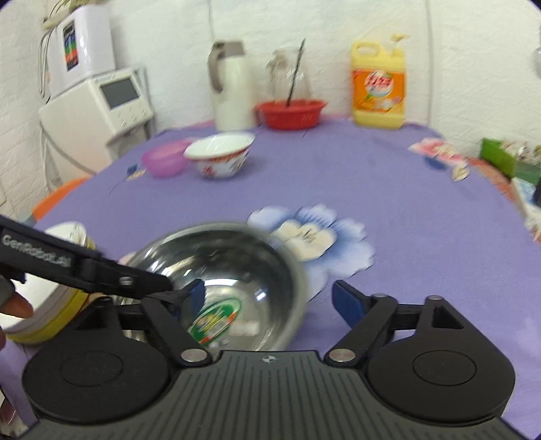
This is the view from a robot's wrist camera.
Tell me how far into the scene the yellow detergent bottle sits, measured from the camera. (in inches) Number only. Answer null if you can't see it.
20.6
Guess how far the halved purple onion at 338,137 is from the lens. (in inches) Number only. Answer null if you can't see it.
null
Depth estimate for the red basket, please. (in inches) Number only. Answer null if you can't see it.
21.7
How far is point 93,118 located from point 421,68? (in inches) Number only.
39.5
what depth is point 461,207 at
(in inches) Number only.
10.5
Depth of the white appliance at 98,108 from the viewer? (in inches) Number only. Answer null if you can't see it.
22.5
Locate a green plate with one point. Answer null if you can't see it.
null
